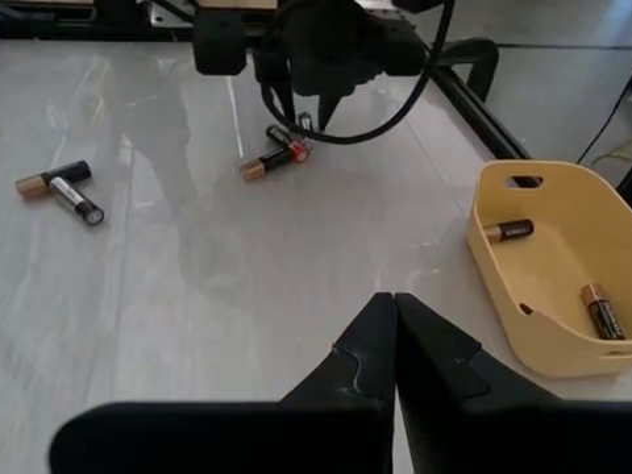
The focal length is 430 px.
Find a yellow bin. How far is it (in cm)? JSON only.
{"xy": [590, 244], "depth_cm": 32.2}
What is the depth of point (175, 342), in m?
0.25
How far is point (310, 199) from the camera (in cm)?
35.4
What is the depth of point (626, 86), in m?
2.55
